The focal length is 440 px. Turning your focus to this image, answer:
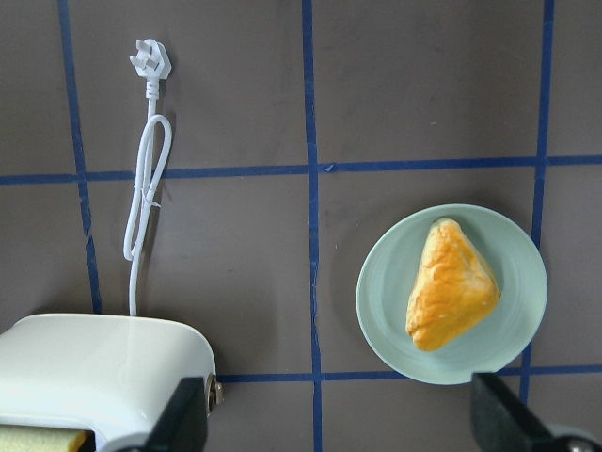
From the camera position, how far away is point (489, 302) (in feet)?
1.413

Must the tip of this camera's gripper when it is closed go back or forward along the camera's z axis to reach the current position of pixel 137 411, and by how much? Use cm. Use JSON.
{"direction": "forward", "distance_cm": 18.4}

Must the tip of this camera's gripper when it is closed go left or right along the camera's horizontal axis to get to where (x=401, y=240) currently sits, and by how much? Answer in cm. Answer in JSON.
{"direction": "right", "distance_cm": 9.1}

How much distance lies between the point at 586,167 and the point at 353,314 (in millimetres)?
288

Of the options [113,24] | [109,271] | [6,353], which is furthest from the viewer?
[109,271]

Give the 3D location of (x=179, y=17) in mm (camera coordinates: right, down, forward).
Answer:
(-122, -206, 431)

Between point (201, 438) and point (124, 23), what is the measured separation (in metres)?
0.424

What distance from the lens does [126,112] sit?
45.0 cm

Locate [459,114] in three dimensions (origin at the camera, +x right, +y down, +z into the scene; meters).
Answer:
(0.159, -0.113, 0.443)

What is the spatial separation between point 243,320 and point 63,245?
0.700 ft

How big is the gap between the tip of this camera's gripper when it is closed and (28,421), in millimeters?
302

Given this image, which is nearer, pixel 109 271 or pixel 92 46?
pixel 92 46

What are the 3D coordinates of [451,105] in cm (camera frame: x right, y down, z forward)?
(14.9, -12.1, 44.2)

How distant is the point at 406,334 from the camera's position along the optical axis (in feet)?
1.582

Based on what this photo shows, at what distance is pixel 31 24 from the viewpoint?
0.435 meters

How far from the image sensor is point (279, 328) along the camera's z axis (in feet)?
1.612

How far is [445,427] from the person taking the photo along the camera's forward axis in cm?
51.0

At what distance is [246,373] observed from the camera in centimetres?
50.3

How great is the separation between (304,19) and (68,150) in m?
0.278

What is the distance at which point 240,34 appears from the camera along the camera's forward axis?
1.420 feet

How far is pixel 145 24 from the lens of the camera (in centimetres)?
43.3

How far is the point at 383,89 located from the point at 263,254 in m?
0.211

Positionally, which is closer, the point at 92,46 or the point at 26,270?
the point at 92,46

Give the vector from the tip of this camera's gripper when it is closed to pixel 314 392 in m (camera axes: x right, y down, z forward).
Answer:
(0.002, 0.134, 0.345)

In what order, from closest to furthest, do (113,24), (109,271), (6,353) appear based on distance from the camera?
(6,353)
(113,24)
(109,271)

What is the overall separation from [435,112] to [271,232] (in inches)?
8.26
